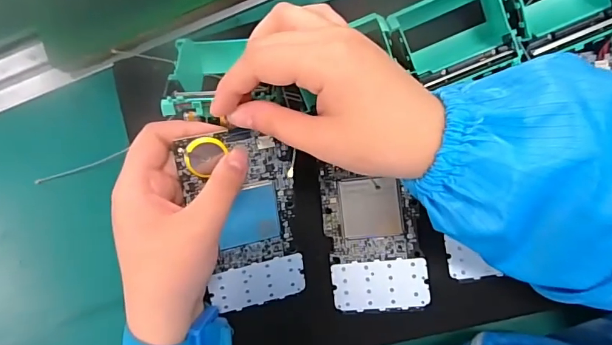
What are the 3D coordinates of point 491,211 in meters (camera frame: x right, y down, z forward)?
(0.089, 0.019, 0.212)

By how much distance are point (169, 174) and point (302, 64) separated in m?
0.107

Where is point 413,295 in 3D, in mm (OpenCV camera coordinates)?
(74, 85, 303)

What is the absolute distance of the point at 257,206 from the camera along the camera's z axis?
0.909 ft

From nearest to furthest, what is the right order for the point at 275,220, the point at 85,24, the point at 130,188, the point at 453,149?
the point at 453,149 → the point at 130,188 → the point at 275,220 → the point at 85,24

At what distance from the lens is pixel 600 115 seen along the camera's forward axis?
0.197m

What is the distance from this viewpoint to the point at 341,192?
305mm

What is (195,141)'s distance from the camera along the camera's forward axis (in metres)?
0.250

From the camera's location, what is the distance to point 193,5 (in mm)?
322

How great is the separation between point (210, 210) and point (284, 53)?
0.311 ft

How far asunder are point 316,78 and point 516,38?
150 mm

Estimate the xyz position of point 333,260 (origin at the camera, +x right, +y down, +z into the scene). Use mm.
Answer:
(20, 63, 311)

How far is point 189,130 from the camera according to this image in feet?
0.818

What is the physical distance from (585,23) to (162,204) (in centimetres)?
28.2

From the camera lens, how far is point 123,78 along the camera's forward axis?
332 millimetres

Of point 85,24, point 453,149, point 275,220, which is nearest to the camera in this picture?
point 453,149

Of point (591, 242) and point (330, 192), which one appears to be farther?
point (330, 192)

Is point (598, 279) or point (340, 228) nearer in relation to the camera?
point (598, 279)

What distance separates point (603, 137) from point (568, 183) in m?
0.025

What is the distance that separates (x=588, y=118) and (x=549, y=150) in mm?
22

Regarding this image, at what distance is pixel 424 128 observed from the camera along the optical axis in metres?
0.211

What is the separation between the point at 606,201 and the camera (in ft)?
0.680
